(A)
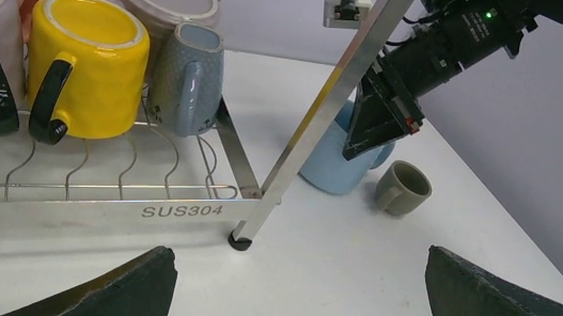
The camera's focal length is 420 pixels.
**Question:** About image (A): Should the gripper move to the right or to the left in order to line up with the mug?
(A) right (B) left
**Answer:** (B)

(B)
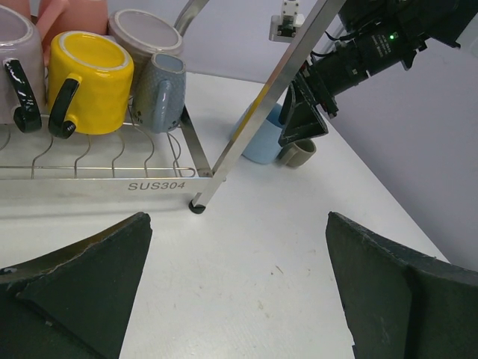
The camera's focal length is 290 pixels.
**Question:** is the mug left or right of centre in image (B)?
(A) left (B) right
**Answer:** (A)

